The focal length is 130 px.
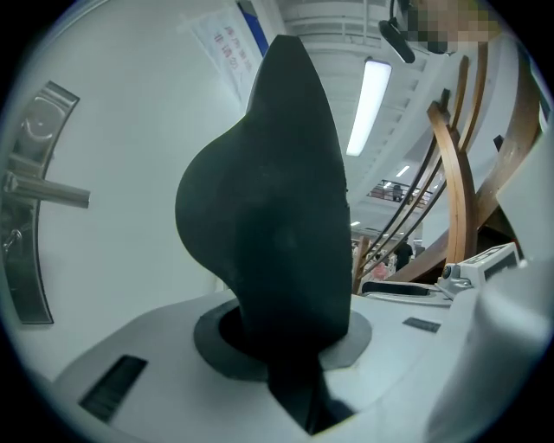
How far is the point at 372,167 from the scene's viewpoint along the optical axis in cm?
195.3

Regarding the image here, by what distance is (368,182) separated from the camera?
2.40 meters

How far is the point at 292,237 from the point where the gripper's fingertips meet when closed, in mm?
74

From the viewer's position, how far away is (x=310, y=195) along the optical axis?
52 mm

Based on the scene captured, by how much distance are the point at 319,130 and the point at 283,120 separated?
0.02 m

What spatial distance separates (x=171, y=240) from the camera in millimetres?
234

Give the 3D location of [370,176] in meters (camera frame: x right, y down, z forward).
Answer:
(1.807, -0.869, 2.161)

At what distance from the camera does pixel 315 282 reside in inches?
2.00

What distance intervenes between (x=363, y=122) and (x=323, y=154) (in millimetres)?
1487

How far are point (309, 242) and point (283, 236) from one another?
0.01m

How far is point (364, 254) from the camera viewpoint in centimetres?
211.2

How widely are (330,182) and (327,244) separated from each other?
0.03 m

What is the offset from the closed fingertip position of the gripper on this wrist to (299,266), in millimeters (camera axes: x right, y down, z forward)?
(1, -35, -58)

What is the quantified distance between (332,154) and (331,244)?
3.9 centimetres

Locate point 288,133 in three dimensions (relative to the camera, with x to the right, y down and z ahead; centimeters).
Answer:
(0.5, -4.0, 5.4)

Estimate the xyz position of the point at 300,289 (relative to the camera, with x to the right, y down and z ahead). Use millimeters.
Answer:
(10, 29, 51)

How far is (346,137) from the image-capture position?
4.963 feet

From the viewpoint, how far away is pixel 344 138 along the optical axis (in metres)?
1.54

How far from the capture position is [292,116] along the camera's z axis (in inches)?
2.12

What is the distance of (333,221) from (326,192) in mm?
12
